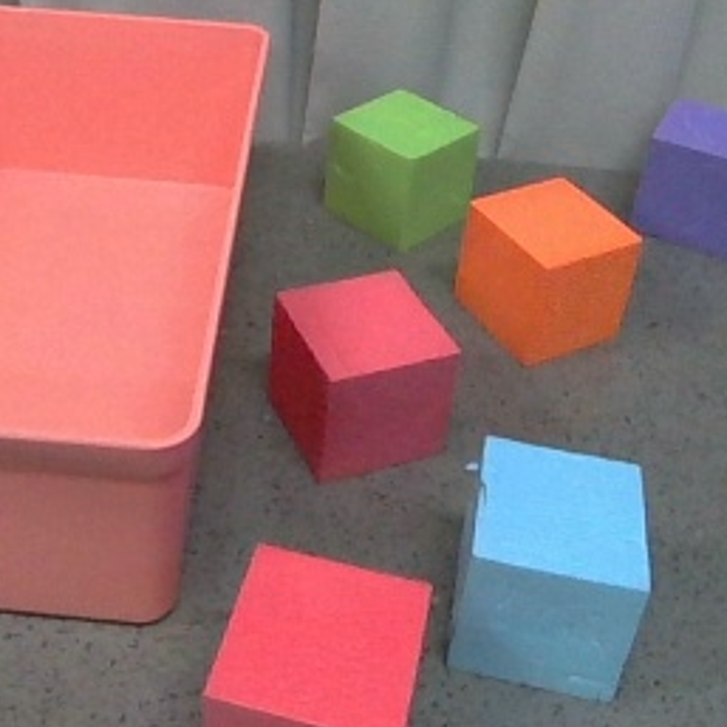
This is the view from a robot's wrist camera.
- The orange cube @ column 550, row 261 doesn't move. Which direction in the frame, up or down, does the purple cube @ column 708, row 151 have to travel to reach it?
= down
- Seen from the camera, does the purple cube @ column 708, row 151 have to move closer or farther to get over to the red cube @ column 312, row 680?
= closer
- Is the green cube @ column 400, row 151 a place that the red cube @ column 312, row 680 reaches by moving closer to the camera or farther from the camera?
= farther
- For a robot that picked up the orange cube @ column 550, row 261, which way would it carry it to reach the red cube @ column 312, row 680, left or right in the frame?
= left
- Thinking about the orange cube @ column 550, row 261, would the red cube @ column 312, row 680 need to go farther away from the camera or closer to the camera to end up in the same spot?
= farther
